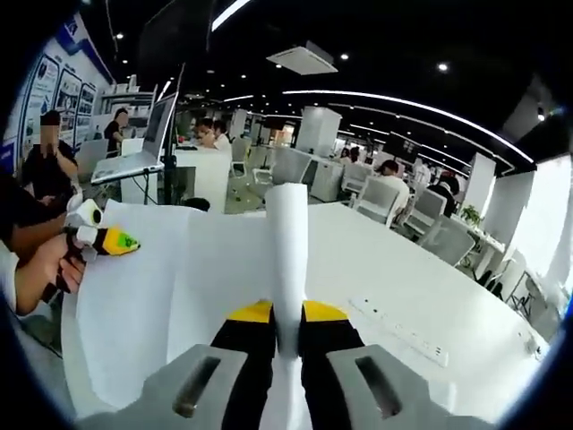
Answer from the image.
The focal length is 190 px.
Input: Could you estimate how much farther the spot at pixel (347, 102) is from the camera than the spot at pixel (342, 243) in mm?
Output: 4275mm
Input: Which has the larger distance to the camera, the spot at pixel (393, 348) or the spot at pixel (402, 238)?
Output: The spot at pixel (402, 238)
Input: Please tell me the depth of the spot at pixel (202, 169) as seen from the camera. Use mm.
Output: 1756mm
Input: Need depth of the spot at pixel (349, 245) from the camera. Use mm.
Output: 615mm
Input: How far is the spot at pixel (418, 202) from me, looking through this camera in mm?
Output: 1884mm
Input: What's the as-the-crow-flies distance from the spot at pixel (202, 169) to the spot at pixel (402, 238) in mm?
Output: 1820mm
